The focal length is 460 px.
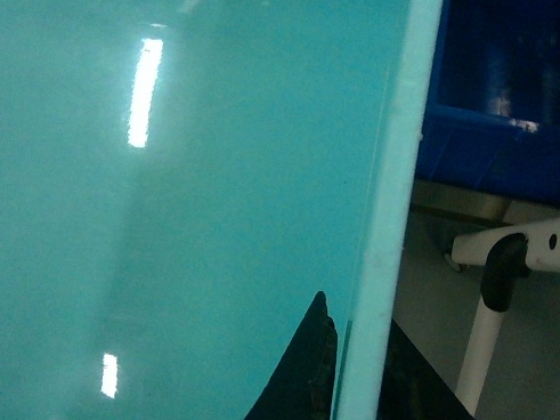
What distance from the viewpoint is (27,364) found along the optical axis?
168 mm

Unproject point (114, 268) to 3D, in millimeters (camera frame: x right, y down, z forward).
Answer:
(-59, 21, 168)

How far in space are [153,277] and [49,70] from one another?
0.300 ft

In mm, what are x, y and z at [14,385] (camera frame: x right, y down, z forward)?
(-93, 61, 167)

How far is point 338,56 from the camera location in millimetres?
164

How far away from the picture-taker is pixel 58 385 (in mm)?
165

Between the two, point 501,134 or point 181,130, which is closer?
point 181,130

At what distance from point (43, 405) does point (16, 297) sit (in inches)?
1.56

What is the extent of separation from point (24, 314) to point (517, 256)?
0.538 meters

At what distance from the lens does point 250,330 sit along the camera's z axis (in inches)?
6.11

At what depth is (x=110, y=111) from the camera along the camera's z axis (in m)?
0.174

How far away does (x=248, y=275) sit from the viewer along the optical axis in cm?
15.8

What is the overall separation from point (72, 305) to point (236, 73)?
0.102 m

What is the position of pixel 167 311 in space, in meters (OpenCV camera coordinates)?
(-0.039, 0.035, 0.162)

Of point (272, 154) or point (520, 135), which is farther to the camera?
point (520, 135)

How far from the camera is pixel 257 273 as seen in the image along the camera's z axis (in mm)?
158

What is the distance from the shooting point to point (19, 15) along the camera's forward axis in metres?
0.187

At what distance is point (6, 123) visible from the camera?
181 millimetres

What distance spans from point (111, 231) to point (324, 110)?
8.8 centimetres

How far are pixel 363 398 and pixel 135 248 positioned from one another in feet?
0.385

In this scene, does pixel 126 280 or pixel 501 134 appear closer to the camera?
pixel 126 280
